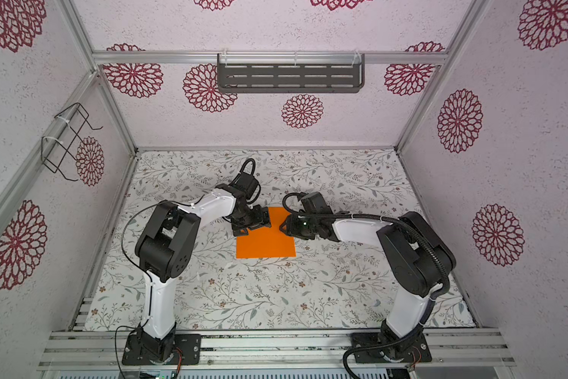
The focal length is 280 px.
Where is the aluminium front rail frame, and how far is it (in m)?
(59, 349), 0.767 m
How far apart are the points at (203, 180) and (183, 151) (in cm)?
19.3
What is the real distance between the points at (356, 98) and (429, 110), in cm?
28.3
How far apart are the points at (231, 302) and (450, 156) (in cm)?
87.9
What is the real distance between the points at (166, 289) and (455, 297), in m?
0.842
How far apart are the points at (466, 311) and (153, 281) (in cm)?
87.3
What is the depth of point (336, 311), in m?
0.819
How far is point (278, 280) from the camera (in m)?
0.876
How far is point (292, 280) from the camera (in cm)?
87.9
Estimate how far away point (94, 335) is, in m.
0.786
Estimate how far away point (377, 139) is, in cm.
126.3
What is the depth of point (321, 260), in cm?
91.6
